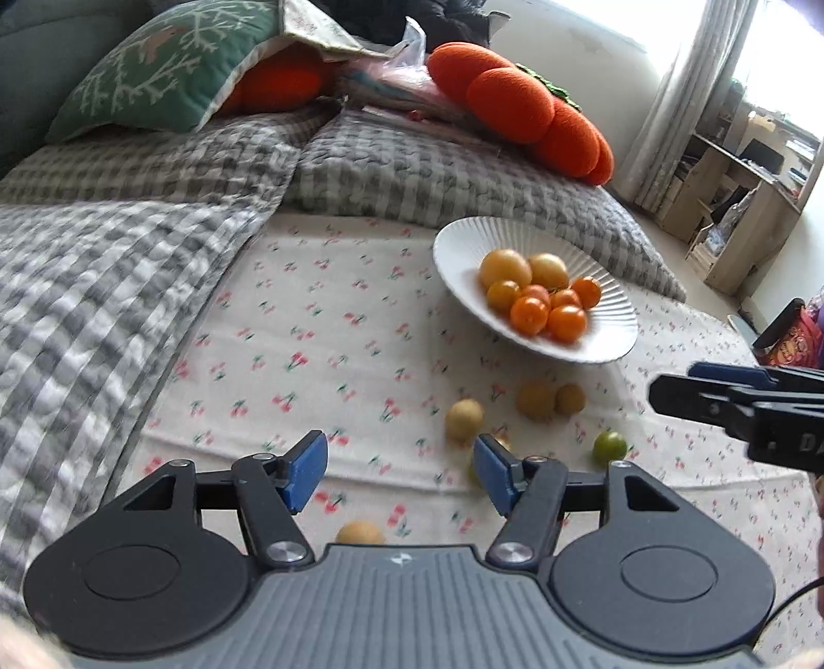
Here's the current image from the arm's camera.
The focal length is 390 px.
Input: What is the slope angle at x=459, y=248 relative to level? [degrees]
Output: 30 deg
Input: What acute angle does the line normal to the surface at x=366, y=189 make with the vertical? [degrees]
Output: 70 deg
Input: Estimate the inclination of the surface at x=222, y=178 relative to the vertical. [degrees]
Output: 58 deg
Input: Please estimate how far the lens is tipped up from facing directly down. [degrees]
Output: 46 deg
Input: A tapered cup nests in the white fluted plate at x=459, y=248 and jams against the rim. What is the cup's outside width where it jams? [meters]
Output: 0.197 metres
